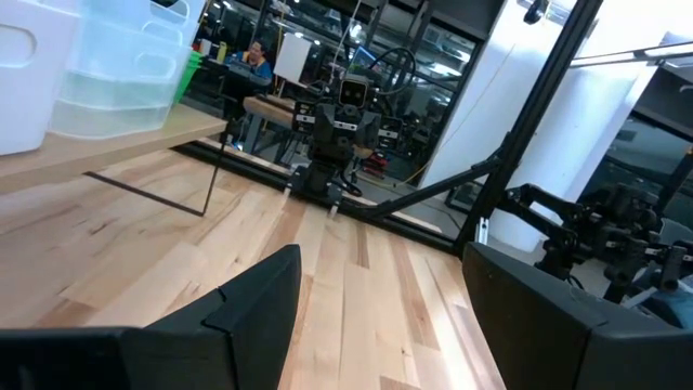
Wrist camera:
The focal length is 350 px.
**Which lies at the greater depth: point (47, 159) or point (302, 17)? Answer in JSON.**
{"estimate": "point (302, 17)"}

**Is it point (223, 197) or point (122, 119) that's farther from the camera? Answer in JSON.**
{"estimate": "point (223, 197)"}

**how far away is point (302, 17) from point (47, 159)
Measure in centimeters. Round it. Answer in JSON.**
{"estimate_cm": 480}

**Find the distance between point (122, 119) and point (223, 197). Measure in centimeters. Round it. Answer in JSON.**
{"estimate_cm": 35}

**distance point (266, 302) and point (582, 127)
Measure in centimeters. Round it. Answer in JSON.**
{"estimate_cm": 557}

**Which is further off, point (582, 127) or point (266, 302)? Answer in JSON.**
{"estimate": "point (582, 127)"}

